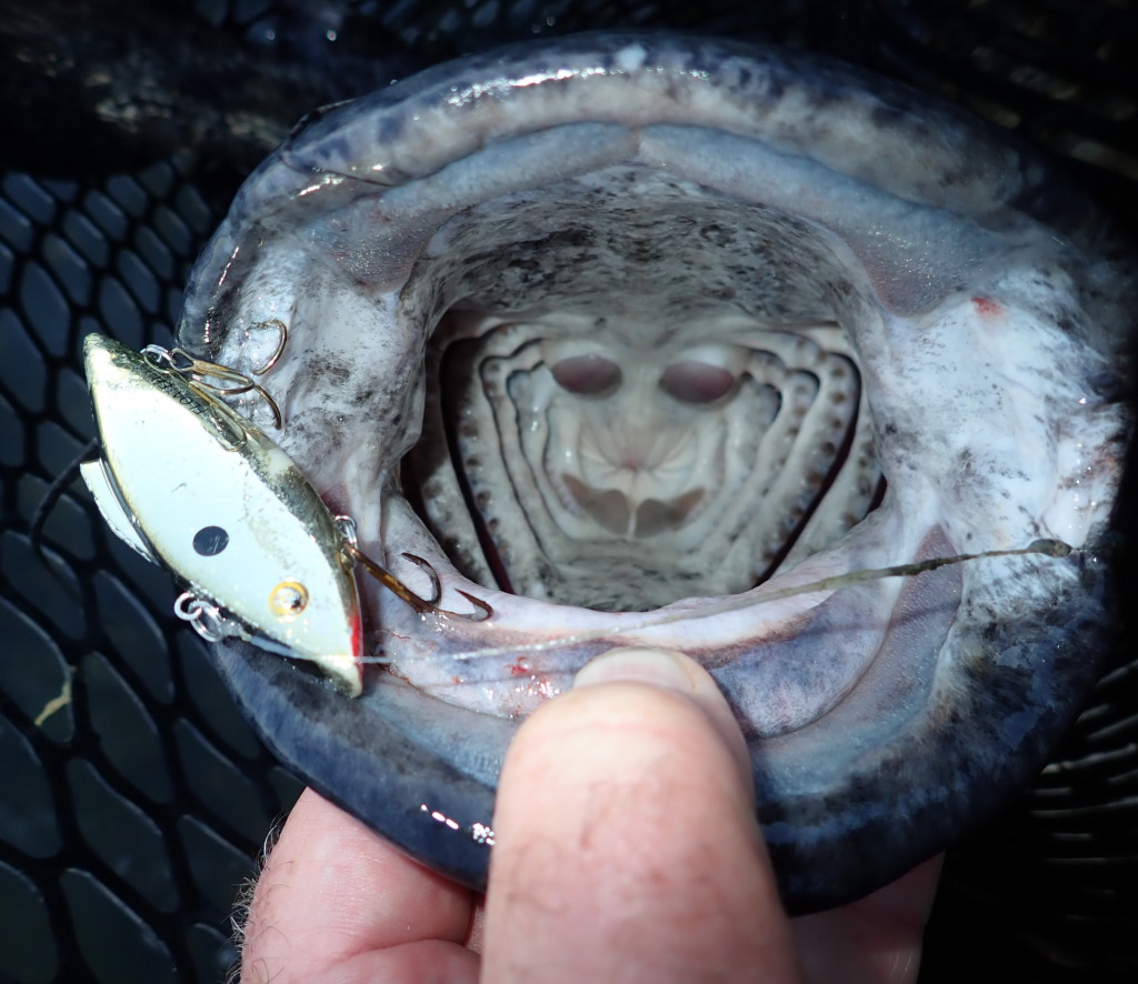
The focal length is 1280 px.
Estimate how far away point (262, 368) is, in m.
0.17
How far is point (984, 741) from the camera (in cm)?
15.4
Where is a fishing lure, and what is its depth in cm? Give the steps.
Location: (227, 512)
Edges: (83, 348), (360, 690)
Size in pixels = √((360 − 83)² + (690 − 348)²) = 440 px
True size ≈ 5.6 cm
Distance from the camera = focal length × true size ÷ size in pixels = 1280 × 5.6 ÷ 440 = 16.3 cm
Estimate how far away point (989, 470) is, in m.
0.17
